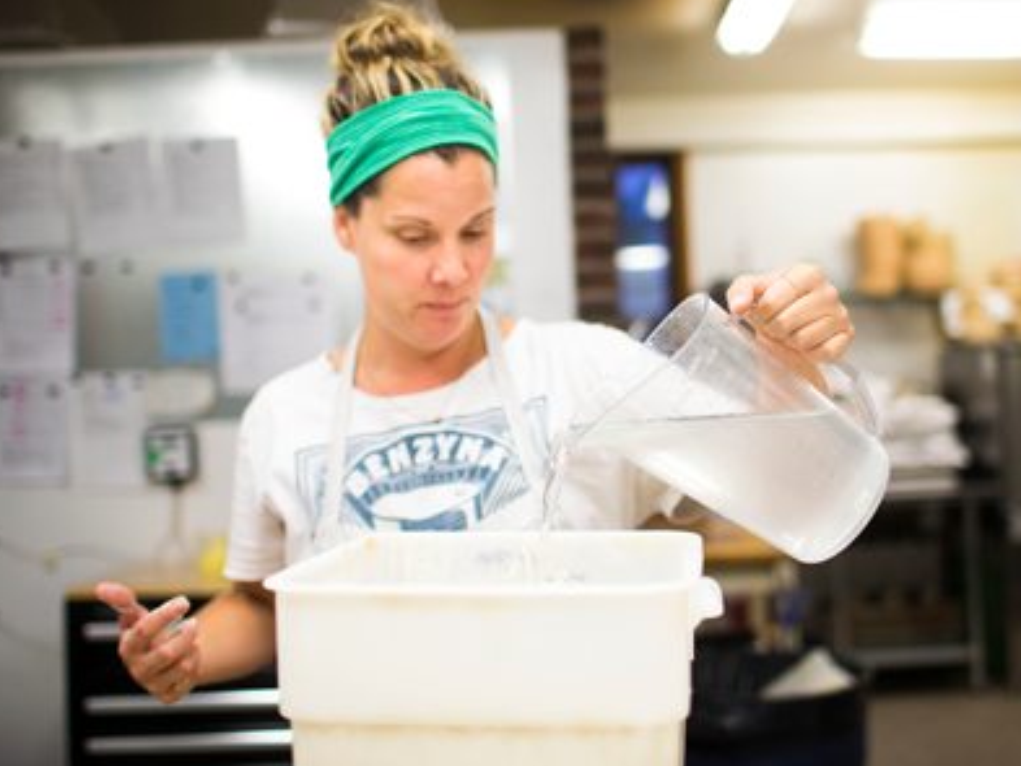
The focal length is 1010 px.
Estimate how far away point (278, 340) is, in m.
2.449
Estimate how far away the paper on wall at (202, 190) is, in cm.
245.3
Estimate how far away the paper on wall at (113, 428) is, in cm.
245.5
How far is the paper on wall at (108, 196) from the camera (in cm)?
245.3
